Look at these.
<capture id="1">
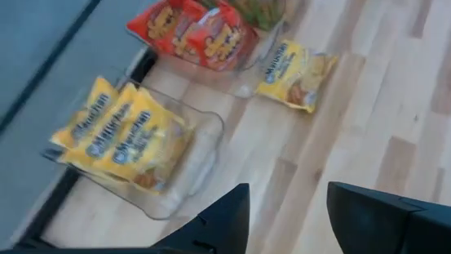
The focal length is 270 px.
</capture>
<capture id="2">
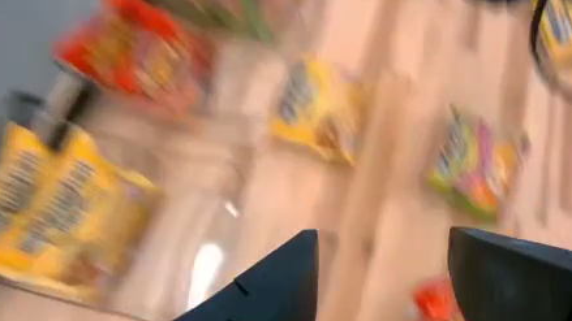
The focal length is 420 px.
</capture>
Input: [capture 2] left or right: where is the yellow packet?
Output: left
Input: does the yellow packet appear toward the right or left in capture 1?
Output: right
